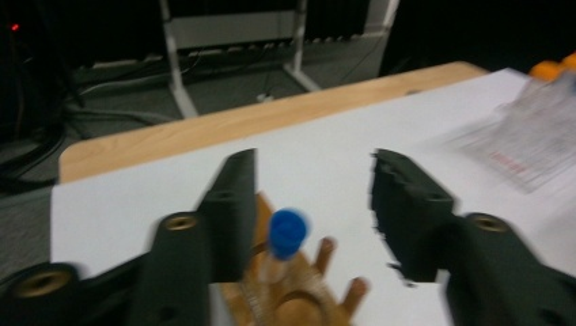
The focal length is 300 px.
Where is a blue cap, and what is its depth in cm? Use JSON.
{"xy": [288, 227], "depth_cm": 12.0}
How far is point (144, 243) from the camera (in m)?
0.243
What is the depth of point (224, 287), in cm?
20.5
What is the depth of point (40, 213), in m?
0.993
